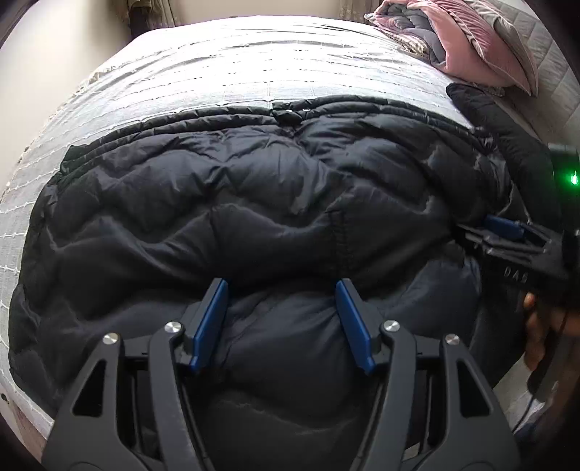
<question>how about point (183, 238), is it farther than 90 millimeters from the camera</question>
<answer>Yes</answer>
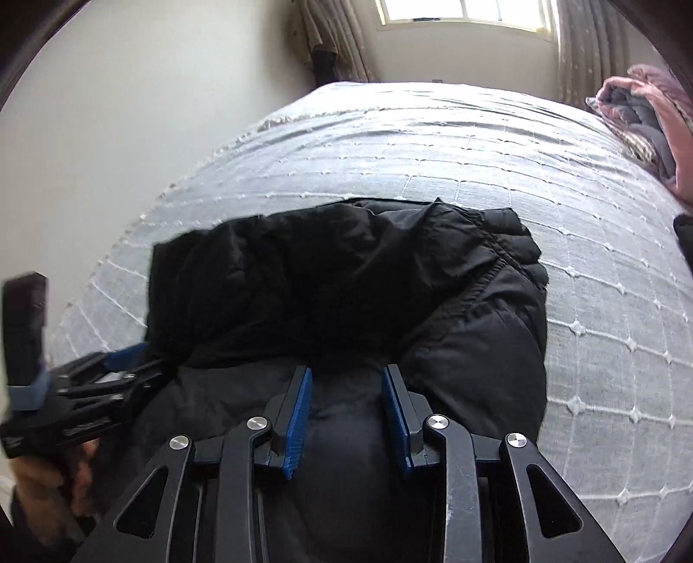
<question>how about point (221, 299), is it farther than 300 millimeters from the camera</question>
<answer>No</answer>
